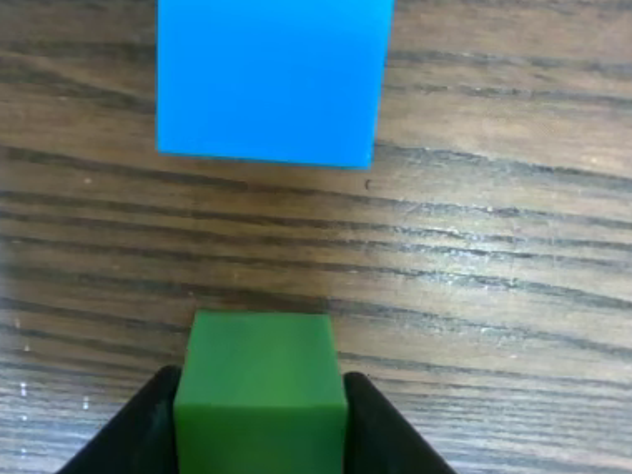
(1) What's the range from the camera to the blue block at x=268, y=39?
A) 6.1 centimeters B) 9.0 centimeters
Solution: A) 6.1 centimeters
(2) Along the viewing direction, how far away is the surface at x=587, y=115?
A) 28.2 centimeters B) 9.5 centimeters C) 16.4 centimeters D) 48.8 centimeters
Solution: B) 9.5 centimeters
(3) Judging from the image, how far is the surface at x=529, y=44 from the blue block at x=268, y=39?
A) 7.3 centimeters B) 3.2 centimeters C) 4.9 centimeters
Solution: C) 4.9 centimeters
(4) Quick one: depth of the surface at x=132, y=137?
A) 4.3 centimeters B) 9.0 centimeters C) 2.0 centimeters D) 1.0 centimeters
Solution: B) 9.0 centimeters
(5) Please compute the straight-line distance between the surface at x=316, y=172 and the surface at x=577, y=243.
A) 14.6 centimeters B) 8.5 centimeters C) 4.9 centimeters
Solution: C) 4.9 centimeters
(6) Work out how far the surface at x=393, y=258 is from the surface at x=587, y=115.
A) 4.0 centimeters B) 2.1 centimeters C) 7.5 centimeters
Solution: A) 4.0 centimeters
